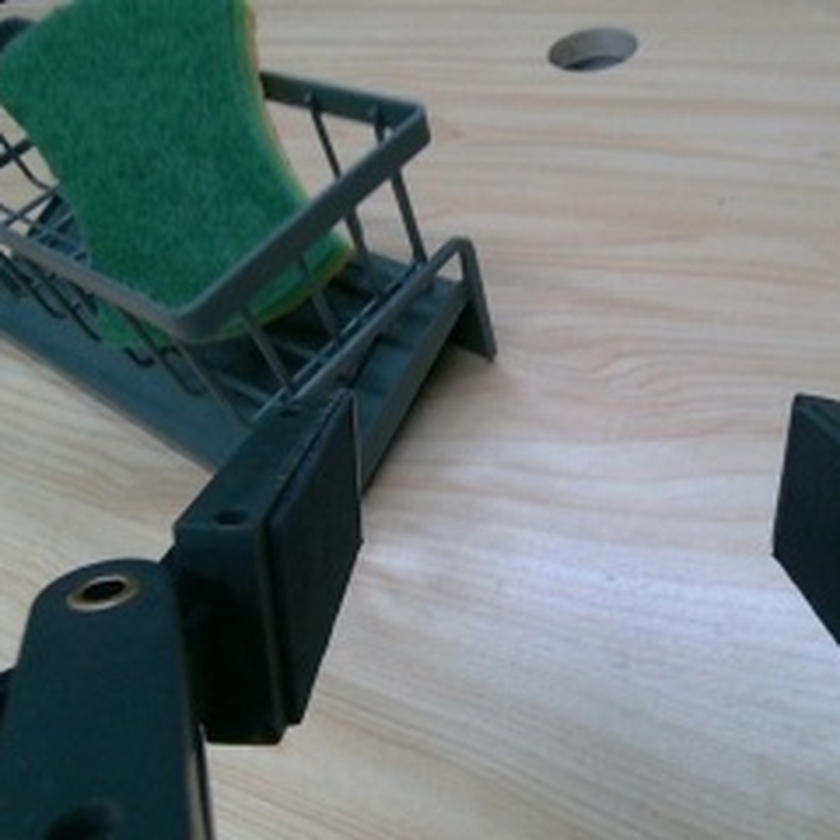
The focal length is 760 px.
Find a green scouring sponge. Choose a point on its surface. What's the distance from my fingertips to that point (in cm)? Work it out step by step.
Where the fingertips would meet: at (566, 464), depth ≈ 11.2 cm
Green scouring sponge: at (124, 78), depth ≈ 21.4 cm
Ahead = object depth − fingertip depth = 21.4 − 11.2 = 10.2 cm
Right of the fingertips ≈ -11.7 cm
Down from the fingertips ≈ -10.3 cm
Distance = √(ahead² + right² + down²) = √(10.2² + (-11.7)² + (-10.3)²) = 18.6 cm
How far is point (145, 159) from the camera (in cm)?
21.6
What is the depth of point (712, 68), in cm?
38.7
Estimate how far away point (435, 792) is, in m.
0.196
